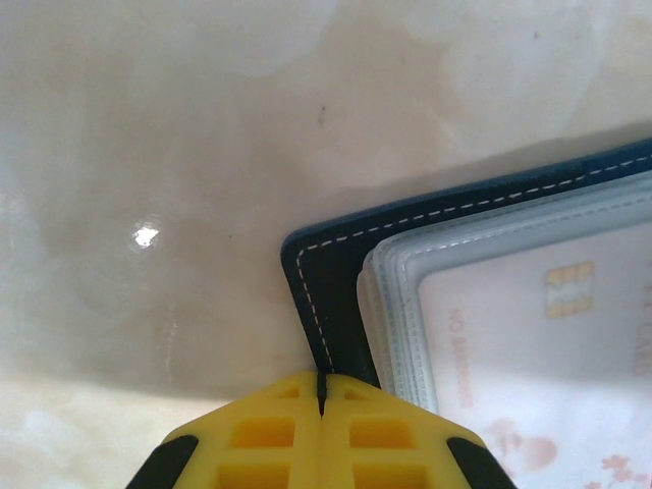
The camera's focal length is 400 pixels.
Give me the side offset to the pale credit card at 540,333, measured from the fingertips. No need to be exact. The sideways correction needed to align the end effector with the pale credit card at 540,333 is 4cm right.
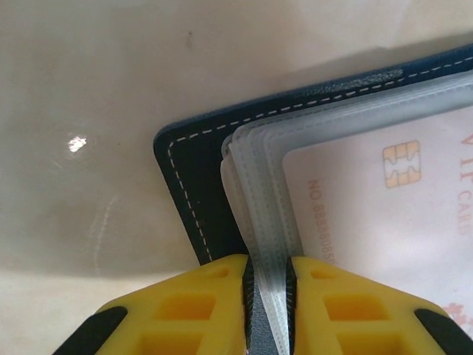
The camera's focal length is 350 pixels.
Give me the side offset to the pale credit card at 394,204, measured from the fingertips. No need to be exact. The sideways correction needed to align the end effector with the pale credit card at 394,204 is 3cm right.
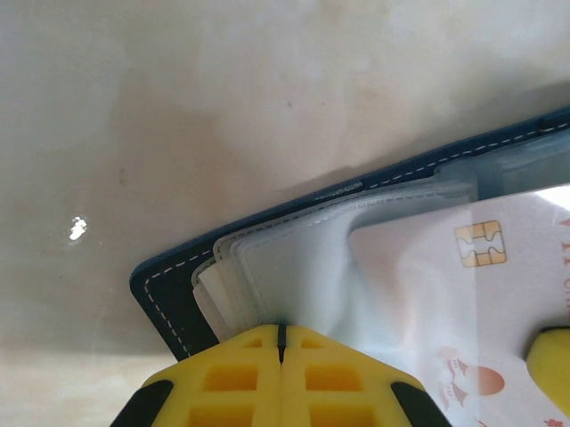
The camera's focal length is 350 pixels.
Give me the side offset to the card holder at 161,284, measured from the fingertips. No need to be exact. The sideways correction needed to align the end effector with the card holder at 161,284 is 3cm left.
